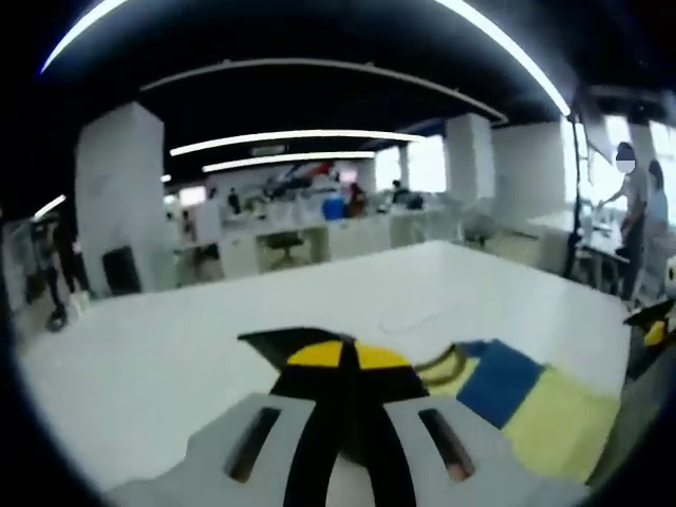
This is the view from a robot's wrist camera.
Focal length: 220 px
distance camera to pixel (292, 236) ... 3.329 metres.
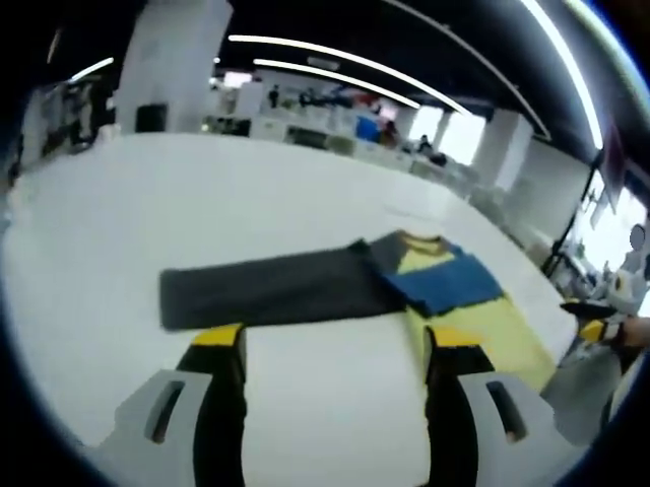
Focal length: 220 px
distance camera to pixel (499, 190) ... 3.237 metres.
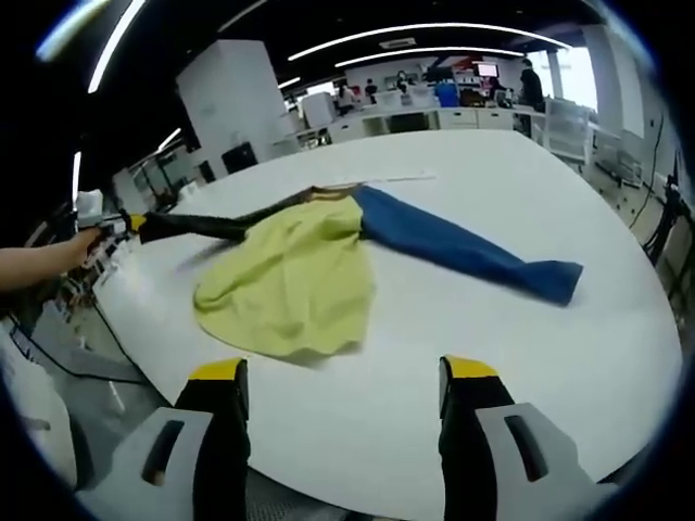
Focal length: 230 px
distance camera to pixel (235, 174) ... 1.277 metres.
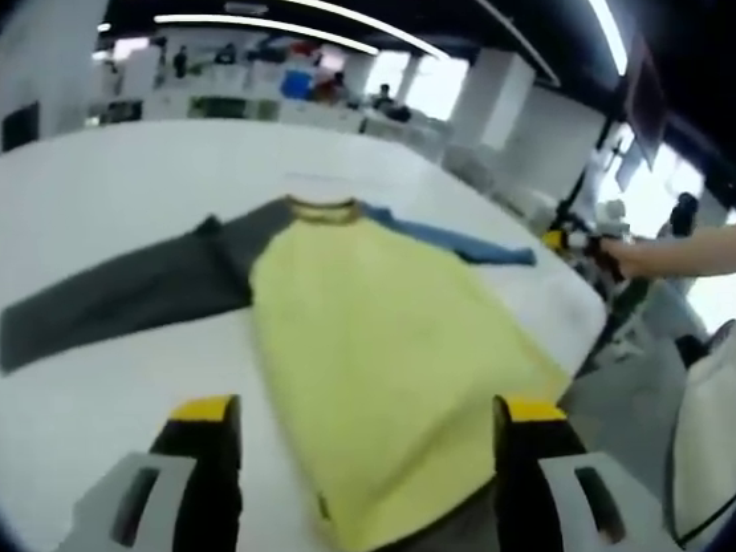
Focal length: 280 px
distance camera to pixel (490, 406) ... 0.232 metres.
